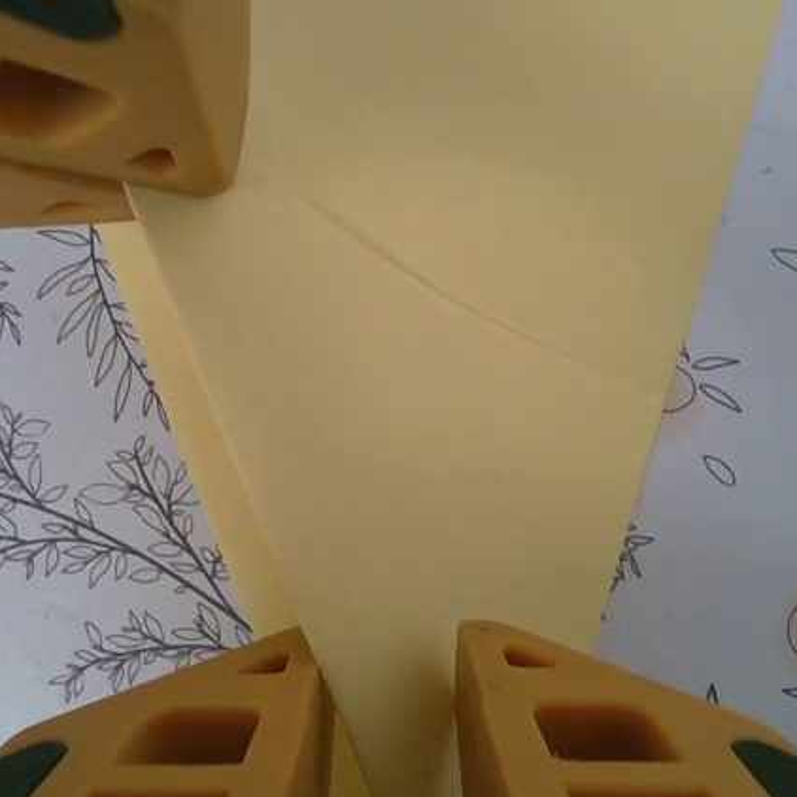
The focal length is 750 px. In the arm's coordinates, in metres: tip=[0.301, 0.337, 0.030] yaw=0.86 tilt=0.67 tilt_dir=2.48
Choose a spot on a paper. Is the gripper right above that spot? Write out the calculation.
Paper: at (482, 301)
Going straight down, the gripper lands at: (396, 658)
Offset right in the picture ≈ 0.013 m
Offset up in the picture ≈ 0.051 m
Picture right, in the arm's axes = (cos(yaw), sin(yaw)) = (cos(0.86), sin(0.86)) = (0.652, 0.758)
Picture up, in the arm's axes = (-sin(yaw), cos(yaw)) = (-0.758, 0.652)
Move = offset right × picture right + offset up × picture up = 0.013 × (0.652, 0.758) + 0.051 × (-0.758, 0.652) = (-0.030, 0.043) m
Target = tip + move = (0.301, 0.337) + (-0.030, 0.043) = (0.271, 0.380) m
Length of the move = √((-0.030)² + 0.043²) = 0.052 m
Lined up (within 0.02 m)? 0.052 ≥ 0.02, so no
